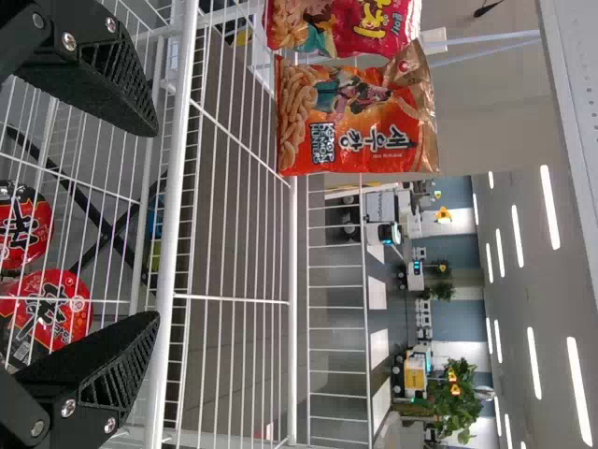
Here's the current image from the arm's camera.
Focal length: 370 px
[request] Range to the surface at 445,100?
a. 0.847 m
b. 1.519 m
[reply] b
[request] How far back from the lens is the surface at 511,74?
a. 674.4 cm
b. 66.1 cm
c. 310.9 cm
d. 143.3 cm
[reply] d
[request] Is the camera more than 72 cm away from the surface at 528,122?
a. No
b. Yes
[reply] b
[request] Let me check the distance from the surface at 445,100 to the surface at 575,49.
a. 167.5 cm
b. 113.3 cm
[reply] b
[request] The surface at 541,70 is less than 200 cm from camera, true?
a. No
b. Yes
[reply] b
